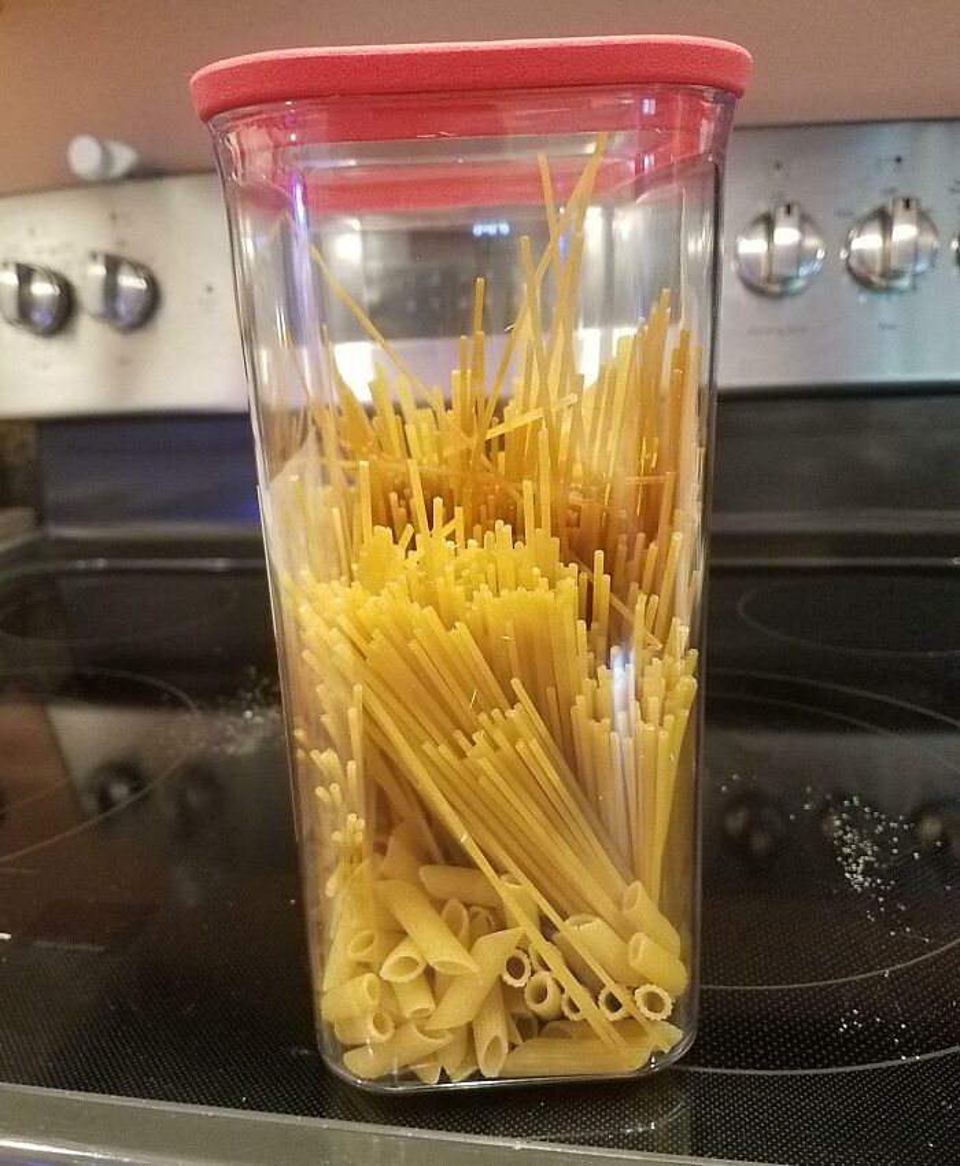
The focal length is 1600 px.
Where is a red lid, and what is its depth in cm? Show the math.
Pixel: (466, 70)
Edge pixels: (191, 82), (746, 58)
Span in pixels = sqrt((746 - 191)^2 + (82 - 58)^2) = 556 px
Real span ≈ 14.3 cm
Distance = focal length * real span / span in pixels = 1600 * 14.3 / 556 = 41.2 cm
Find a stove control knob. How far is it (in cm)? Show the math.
Pixel: (779, 251)
Edge pixels: (753, 290), (804, 214)
Span in pixels = sqrt((804 - 753)^2 + (290 - 214)^2) = 92 px
Real span ≈ 4.3 cm
Distance = focal length * real span / span in pixels = 1600 * 4.3 / 92 = 74.8 cm
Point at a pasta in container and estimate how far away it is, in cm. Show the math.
Pixel: (488, 531)
Edge pixels: (464, 45), (505, 1074)
Span in pixels = sqrt((505 - 464)^2 + (1074 - 45)^2) = 1030 px
Real span ≈ 29.4 cm
Distance = focal length * real span / span in pixels = 1600 * 29.4 / 1030 = 45.7 cm
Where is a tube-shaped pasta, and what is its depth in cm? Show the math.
Pixel: (569, 1058)
Edge pixels: (504, 1062), (645, 1058)
Span in pixels = sqrt((645 - 504)^2 + (1062 - 1058)^2) = 141 px
Real span ≈ 4.0 cm
Distance = focal length * real span / span in pixels = 1600 * 4.0 / 141 = 45.4 cm
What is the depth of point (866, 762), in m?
0.648
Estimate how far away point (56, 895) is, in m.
0.557
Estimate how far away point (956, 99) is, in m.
0.753
